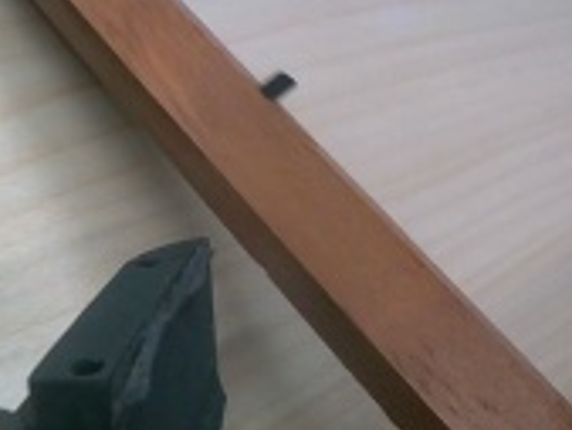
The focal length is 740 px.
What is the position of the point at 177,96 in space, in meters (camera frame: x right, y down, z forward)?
(-0.015, -0.016, 0.105)

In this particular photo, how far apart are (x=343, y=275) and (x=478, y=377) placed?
0.066ft

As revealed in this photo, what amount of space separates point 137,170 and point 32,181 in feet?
0.064

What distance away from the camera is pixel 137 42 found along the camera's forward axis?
11.4 cm

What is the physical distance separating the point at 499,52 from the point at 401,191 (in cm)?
7.4

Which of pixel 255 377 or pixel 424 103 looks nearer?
pixel 255 377

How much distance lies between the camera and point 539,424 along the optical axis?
0.082 metres

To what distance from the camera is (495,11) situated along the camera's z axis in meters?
0.229

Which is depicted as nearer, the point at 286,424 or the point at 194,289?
the point at 194,289

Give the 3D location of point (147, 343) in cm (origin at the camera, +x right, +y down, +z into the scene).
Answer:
(-1.3, 1.3, 7.2)

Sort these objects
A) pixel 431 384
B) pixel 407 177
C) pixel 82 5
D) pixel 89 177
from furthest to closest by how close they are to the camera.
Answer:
pixel 407 177 → pixel 89 177 → pixel 82 5 → pixel 431 384

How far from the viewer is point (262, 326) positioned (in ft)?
0.455

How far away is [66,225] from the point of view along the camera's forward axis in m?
0.136

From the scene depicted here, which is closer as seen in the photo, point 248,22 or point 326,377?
point 326,377

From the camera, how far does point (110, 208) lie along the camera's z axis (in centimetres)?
14.1

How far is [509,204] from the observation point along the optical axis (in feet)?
0.589

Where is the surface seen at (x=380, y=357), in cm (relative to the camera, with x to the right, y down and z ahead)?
(1.1, 1.6, 8.3)

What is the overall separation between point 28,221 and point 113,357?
0.073 metres

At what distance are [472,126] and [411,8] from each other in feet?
0.143

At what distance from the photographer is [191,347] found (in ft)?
0.277

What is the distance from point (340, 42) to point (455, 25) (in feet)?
0.149

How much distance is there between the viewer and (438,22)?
0.700 feet

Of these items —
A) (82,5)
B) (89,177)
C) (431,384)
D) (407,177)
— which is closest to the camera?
(431,384)
